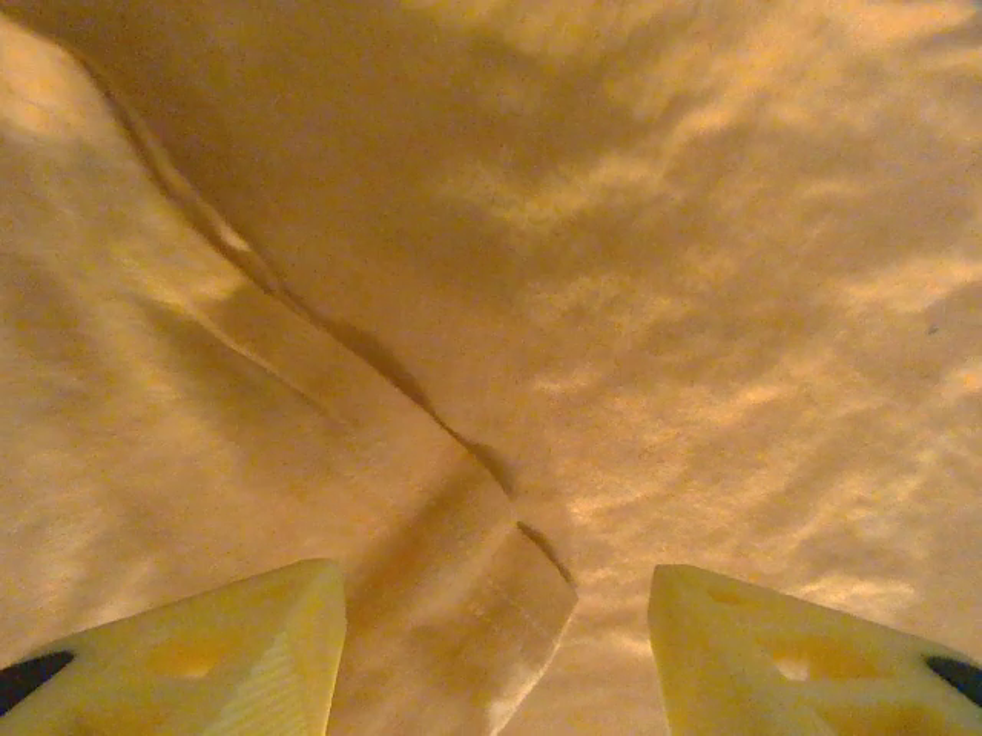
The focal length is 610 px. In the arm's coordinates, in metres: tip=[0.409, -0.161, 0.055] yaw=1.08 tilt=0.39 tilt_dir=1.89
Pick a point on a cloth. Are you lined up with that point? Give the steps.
Cloth: at (652, 241)
Going straight down, the gripper lands at: (440, 489)
Gap right in the picture ≈ 0.050 m
Gap up in the picture ≈ 0.055 m
Picture right, in the arm's axes = (cos(yaw), sin(yaw)) = (cos(1.08), sin(1.08)) = (0.471, 0.882)
Picture up, in the arm's axes = (-sin(yaw), cos(yaw)) = (-0.882, 0.471)
Move = gap right × picture right + gap up × picture up = 0.050 × (0.471, 0.882) + 0.055 × (-0.882, 0.471) = (-0.025, 0.070) m
Target = tip + move = (0.409, -0.161) + (-0.025, 0.070) = (0.384, -0.091) m
Distance to move = √((-0.025)² + 0.070²) = 0.074 m
Lined up (within 0.02 m)? 0.074 ≥ 0.02, so no
